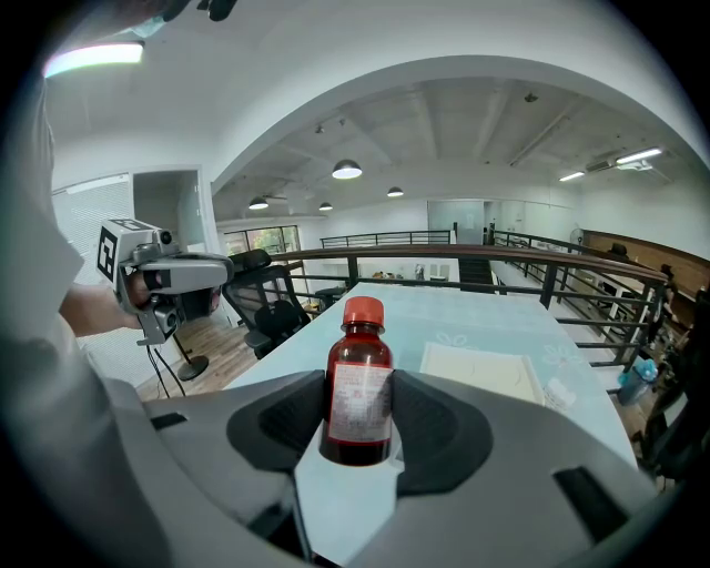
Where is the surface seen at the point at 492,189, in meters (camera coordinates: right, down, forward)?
(4.453, -3.233, 4.223)

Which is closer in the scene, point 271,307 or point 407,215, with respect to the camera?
point 271,307

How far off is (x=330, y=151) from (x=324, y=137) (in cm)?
65.4

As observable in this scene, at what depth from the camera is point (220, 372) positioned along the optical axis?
4.371ft

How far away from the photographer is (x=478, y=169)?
13.537 feet

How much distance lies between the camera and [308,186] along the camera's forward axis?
5.09 meters

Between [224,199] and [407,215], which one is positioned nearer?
[224,199]

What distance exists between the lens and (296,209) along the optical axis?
15.680 feet

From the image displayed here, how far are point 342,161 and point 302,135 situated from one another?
1.58 m

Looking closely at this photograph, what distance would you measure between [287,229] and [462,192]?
21.842 ft

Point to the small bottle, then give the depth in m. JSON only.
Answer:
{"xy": [361, 383], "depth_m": 0.085}

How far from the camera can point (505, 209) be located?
4.38 meters

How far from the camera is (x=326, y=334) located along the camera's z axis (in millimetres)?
589

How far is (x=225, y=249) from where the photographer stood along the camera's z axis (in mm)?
4175

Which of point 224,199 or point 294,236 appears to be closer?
point 224,199

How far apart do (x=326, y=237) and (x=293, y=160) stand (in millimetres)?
3755

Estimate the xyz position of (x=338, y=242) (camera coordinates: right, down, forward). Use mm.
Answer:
(-863, -1877, 7059)

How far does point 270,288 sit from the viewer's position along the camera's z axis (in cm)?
117.0
